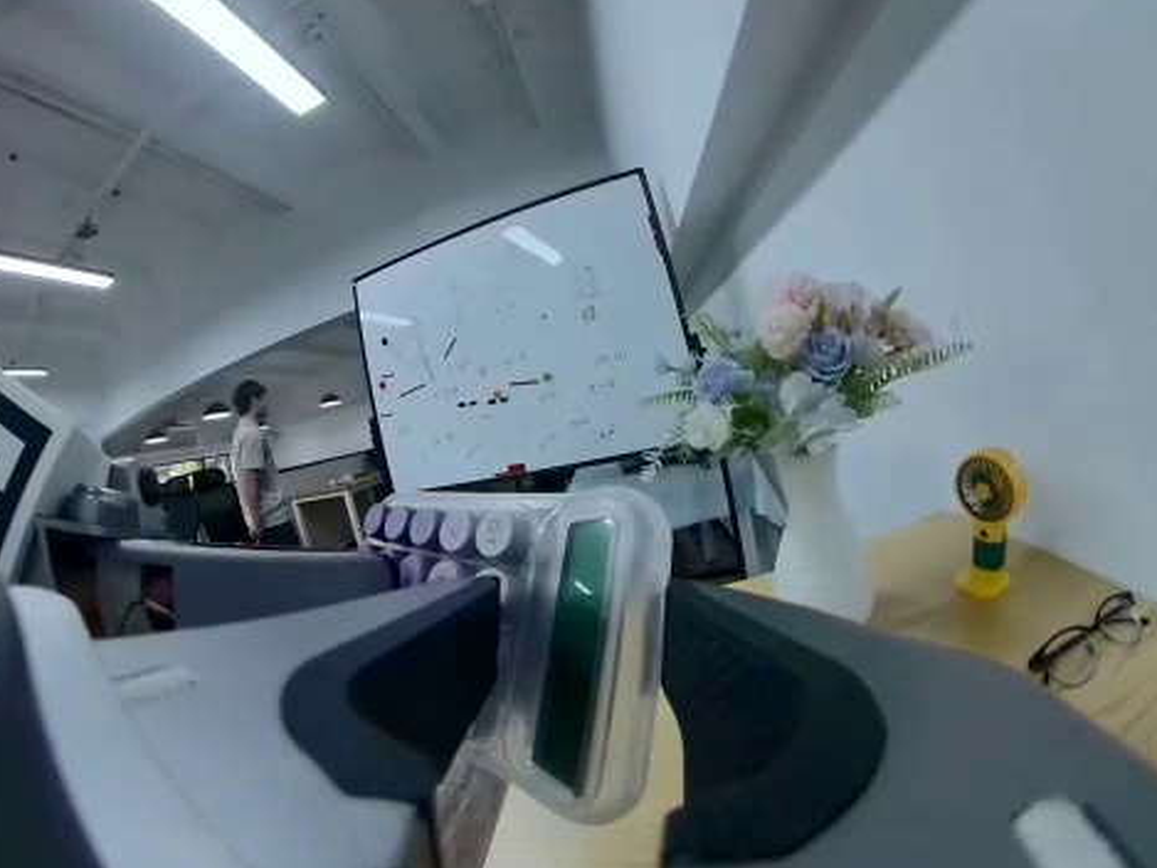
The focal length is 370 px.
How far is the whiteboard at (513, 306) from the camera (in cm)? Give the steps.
Real size ~ 84.7 cm
Edges: (491, 219), (553, 466)
Size in pixels = sqrt((553 - 491)**2 + (466 - 219)**2) = 255 px
Depth = focal length * real size / size in pixels = 370 * 84.7 / 255 = 122.9 cm
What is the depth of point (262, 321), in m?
2.72
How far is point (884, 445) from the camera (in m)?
0.55
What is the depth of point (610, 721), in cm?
7.4
